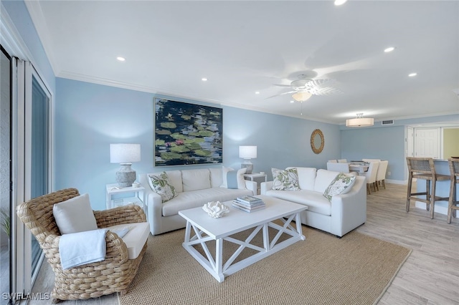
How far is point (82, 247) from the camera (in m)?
1.413
